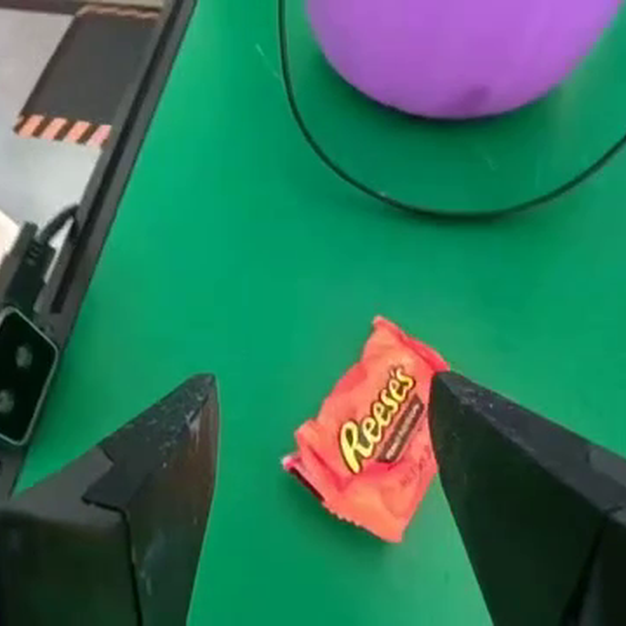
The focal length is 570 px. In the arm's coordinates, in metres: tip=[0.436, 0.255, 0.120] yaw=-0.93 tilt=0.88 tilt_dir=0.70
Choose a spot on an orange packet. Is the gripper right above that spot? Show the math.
Orange packet: at (364, 461)
Spot straight below the gripper: (317, 503)
Offset right in the image ≈ 0.017 m
Offset up in the image ≈ 0.013 m
Image right, in the arm's axes = (cos(yaw), sin(yaw)) = (cos(-0.93), sin(-0.93)) = (0.598, -0.802)
Image up, in the arm's axes = (-sin(yaw), cos(yaw)) = (0.802, 0.598)
Move = offset right · image right + offset up · image up = 0.017 · (0.598, -0.802) + 0.013 · (0.802, 0.598) = (0.021, -0.006) m
Target = tip + move = (0.436, 0.255) + (0.021, -0.006) = (0.457, 0.249) m
Length of the move = √(0.021² + (-0.006)²) = 0.022 m
Lined up (within 0.02 m)? 0.022 ≥ 0.02, so no
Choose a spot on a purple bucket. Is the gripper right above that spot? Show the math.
Purple bucket: at (449, 59)
Spot straight below the gripper: (317, 503)
Offset right in the image ≈ 0.064 m
Offset up in the image ≈ 0.177 m
Image right, in the arm's axes = (cos(yaw), sin(yaw)) = (cos(-0.93), sin(-0.93)) = (0.598, -0.802)
Image up, in the arm's axes = (-sin(yaw), cos(yaw)) = (0.802, 0.598)
Move = offset right · image right + offset up · image up = 0.064 · (0.598, -0.802) + 0.177 · (0.802, 0.598) = (0.180, 0.055) m
Target = tip + move = (0.436, 0.255) + (0.180, 0.055) = (0.616, 0.310) m
Length of the move = √(0.180² + 0.055²) = 0.188 m
Lined up (within 0.02 m)? 0.188 ≥ 0.02, so no
